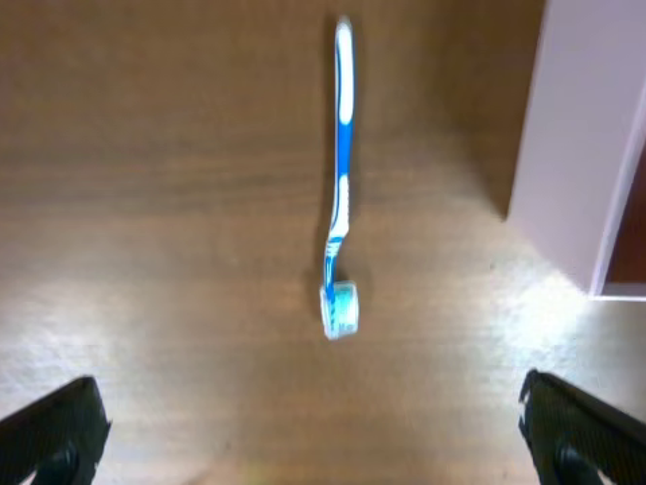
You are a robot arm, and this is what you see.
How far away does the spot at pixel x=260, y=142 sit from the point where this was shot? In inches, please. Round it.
roughly 10 in
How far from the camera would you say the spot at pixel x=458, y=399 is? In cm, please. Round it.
roughly 34 cm
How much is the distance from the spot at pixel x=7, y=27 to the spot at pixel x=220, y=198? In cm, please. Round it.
roughly 14 cm
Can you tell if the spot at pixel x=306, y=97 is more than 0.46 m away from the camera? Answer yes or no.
no
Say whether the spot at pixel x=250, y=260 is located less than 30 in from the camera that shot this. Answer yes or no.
yes
